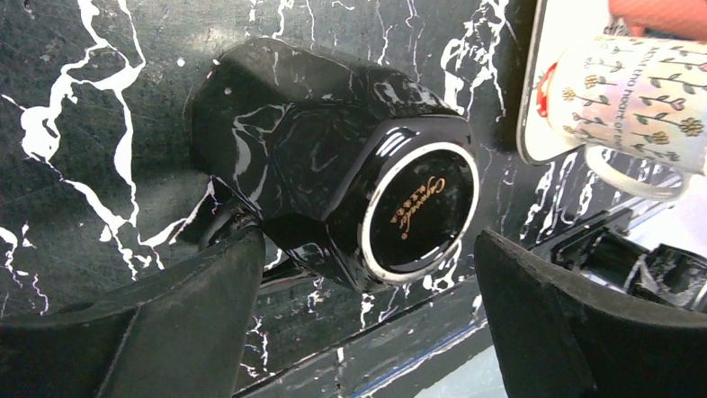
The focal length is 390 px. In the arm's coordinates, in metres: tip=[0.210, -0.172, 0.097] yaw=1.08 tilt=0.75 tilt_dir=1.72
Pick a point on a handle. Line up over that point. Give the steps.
Handle: at (613, 176)
Where the gripper would land: (368, 232)
Error right in the image ≈ 0.295 m
Error up in the image ≈ -0.068 m, after correcting for the viewing angle (in raw pixels, the point is above the landing spot)
Image right, in the arm's axes = (cos(yaw), sin(yaw)) = (cos(1.08), sin(1.08)) = (0.471, 0.882)
Image up, in the arm's axes = (-sin(yaw), cos(yaw)) = (-0.882, 0.471)
Move = error right × image right + error up × image up = 0.295 × (0.471, 0.882) + (-0.068) × (-0.882, 0.471) = (0.199, 0.228) m
Target = tip + move = (0.210, -0.172) + (0.199, 0.228) = (0.409, 0.056) m
Distance to move = √(0.199² + 0.228²) = 0.303 m
Already lined up (within 0.02 m)? 0.303 ≥ 0.02, so no
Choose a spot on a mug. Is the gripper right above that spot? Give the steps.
Mug: at (649, 98)
Where the gripper would land: (368, 232)
Error right in the image ≈ 0.232 m
Error up in the image ≈ 0.020 m
Image right, in the arm's axes = (cos(yaw), sin(yaw)) = (cos(1.08), sin(1.08)) = (0.471, 0.882)
Image up, in the arm's axes = (-sin(yaw), cos(yaw)) = (-0.882, 0.471)
Move = error right × image right + error up × image up = 0.232 × (0.471, 0.882) + 0.020 × (-0.882, 0.471) = (0.092, 0.214) m
Target = tip + move = (0.210, -0.172) + (0.092, 0.214) = (0.302, 0.042) m
Distance to move = √(0.092² + 0.214²) = 0.233 m
Lined up (within 0.02 m)? 0.233 ≥ 0.02, so no
